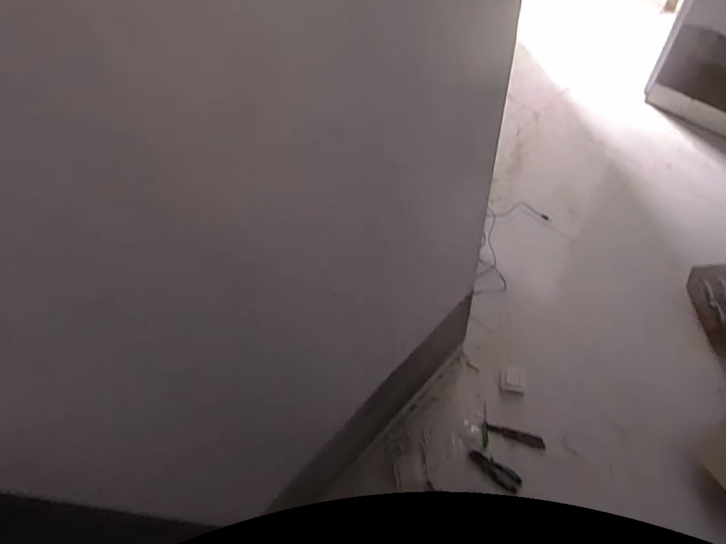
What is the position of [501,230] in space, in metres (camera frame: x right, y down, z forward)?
(0.497, -0.145, 1.668)

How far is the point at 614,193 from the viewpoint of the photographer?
1.784m

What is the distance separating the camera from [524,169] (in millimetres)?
1982

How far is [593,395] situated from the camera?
1490 mm

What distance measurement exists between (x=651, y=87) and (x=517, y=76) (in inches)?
22.38

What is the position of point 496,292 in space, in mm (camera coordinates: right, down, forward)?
(475, 72, 1642)

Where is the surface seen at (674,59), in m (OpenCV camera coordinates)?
(1.258, -0.852, 1.845)

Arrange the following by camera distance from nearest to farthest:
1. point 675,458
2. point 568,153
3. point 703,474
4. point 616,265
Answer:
point 703,474 → point 675,458 → point 616,265 → point 568,153

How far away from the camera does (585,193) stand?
184.5 cm

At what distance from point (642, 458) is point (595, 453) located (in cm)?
15.4

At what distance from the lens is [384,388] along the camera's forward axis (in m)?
1.445

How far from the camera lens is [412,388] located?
4.828 feet

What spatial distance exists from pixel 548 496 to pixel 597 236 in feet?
3.048

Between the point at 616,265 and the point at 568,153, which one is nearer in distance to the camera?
the point at 616,265

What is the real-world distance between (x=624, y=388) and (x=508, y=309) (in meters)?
0.440

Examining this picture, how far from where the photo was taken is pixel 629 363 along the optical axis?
151.4cm

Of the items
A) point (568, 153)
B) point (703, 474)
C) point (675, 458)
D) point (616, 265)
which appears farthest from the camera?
point (568, 153)

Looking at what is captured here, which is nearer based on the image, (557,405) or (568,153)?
(557,405)

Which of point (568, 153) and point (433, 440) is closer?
point (433, 440)

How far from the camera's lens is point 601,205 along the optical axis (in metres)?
1.793

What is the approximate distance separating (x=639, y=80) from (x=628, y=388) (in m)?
1.417

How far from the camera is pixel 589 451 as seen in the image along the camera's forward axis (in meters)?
1.397

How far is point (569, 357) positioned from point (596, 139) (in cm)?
91.3
